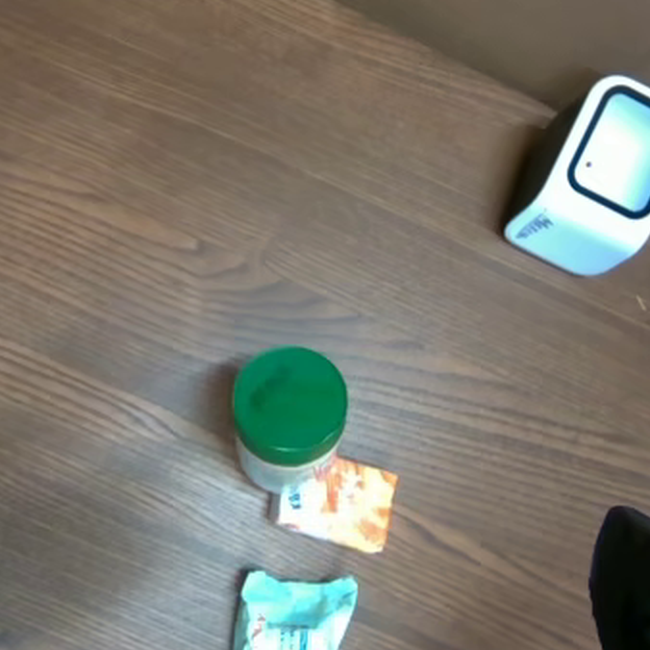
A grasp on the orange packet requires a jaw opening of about 3 inches.
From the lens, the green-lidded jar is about 14 inches away.
